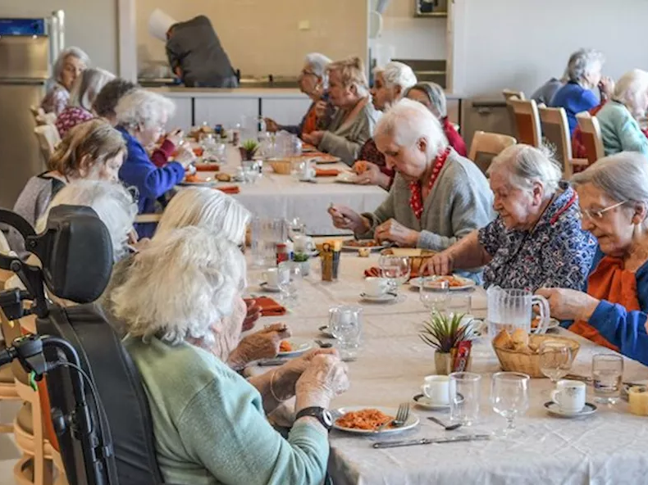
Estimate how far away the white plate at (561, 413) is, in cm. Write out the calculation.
Edges: (543, 406), (597, 409)
Real span across the line of sight ≈ 9.9 cm
Span in the image = √((597 - 543)² + (409 - 406)²) = 54 px
Focal length ≈ 1320 px
Depth = focal length · real span / span in the image = 1320 · 9.9 / 54 = 242.0 cm
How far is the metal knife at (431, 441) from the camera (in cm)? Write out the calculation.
Edges: (372, 445), (490, 435)
Real span across the line of sight ≈ 20.6 cm
Span in the image = √((490 - 372)² + (445 - 435)²) = 118 px
Depth = focal length · real span / span in the image = 1320 · 20.6 / 118 = 230.4 cm
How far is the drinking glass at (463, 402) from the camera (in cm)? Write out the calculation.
Edges: (465, 371), (465, 426)
Real span across the line of sight ≈ 9.9 cm
Span in the image = 426 - 371 = 55 px
Depth = focal length · real span / span in the image = 1320 · 9.9 / 55 = 237.6 cm
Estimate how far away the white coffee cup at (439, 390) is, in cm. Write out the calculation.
Edges: (421, 389), (452, 389)
Real span across the line of sight ≈ 5.9 cm
Span in the image = 452 - 421 = 31 px
Depth = focal length · real span / span in the image = 1320 · 5.9 / 31 = 251.2 cm
